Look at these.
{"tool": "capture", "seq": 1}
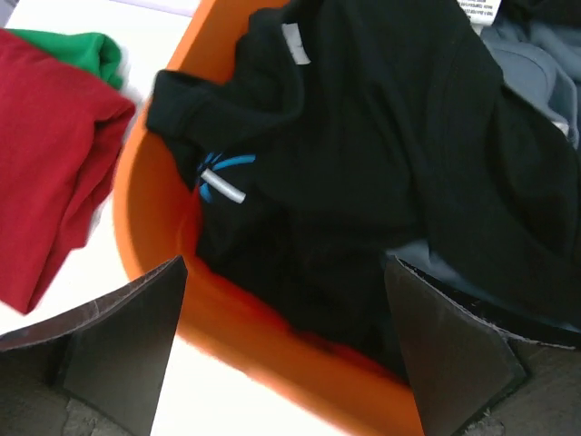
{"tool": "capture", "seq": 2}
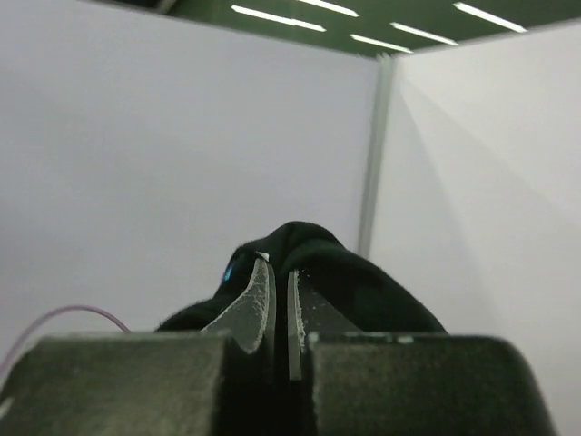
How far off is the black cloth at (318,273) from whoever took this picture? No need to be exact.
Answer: 13 cm from the camera.
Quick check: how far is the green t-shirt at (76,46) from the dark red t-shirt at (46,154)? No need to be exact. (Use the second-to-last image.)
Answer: Estimated: 12 cm.
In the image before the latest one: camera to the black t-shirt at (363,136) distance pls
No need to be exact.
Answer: Close to 17 cm.
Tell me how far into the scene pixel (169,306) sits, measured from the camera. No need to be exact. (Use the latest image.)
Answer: About 77 cm from the camera.
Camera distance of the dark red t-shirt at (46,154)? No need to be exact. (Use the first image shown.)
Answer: The camera is 33 cm from the dark red t-shirt at (46,154).
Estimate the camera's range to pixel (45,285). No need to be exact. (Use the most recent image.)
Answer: Around 63 cm.
